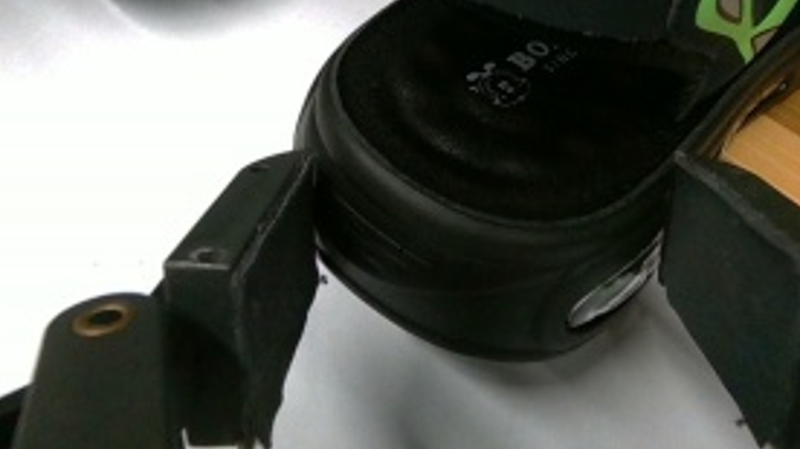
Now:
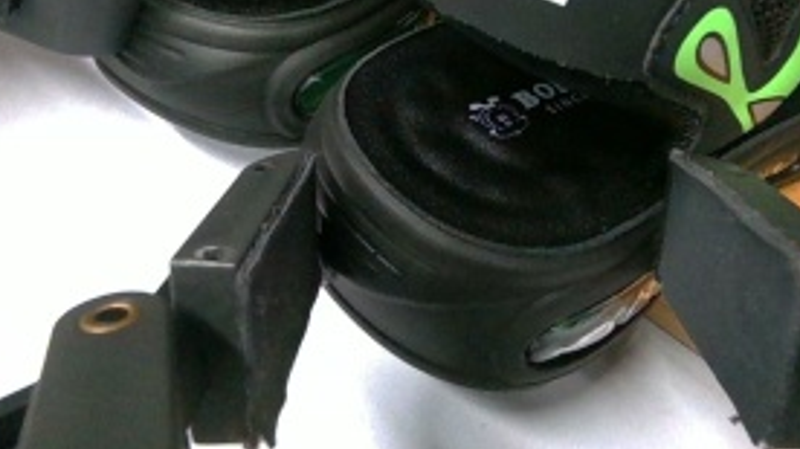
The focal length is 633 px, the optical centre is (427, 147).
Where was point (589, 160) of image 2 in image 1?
moved
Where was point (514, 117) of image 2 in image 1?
moved
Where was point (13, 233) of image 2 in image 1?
[99, 55]
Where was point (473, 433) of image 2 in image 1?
hidden
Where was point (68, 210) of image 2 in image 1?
[145, 40]
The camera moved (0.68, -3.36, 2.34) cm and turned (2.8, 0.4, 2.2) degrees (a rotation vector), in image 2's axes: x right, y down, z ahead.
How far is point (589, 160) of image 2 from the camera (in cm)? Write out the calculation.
Same point in image 1: it moved, so can't triangulate
Depth by eye ≈ 9.3 cm
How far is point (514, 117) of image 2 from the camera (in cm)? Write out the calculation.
Same point in image 1: it moved, so can't triangulate
Depth by eye ≈ 9.7 cm
